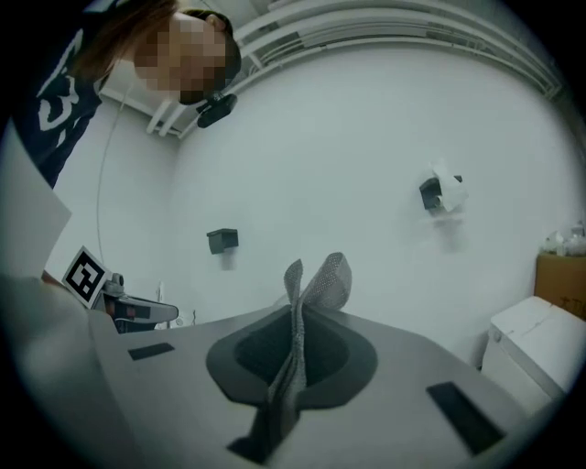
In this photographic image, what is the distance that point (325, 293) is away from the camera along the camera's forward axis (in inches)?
4.19

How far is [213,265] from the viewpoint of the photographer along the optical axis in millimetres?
921

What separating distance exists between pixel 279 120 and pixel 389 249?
101.9 cm

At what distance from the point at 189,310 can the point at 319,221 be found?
146.3 cm

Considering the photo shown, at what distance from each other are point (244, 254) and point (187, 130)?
1.979 meters

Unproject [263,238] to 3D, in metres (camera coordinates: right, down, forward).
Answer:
(-0.189, 0.023, 0.770)

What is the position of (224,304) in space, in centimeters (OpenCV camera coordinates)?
(-51.2, 49.7, 86.4)

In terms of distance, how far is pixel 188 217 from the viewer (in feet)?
3.638

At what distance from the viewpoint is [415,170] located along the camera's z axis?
0.491 metres

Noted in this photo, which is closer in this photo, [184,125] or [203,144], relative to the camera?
[203,144]

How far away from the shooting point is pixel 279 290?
712 mm

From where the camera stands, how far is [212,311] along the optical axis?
91.2 cm

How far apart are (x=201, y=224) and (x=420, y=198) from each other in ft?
4.659

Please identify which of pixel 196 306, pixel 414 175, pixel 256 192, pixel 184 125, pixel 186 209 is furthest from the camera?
pixel 184 125

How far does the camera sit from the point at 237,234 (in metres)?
0.844

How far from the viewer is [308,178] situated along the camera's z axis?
69.1 cm

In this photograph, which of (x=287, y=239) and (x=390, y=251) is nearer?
(x=390, y=251)

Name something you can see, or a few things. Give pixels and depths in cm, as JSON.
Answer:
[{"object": "cloth", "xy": [317, 284], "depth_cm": 10.7}]
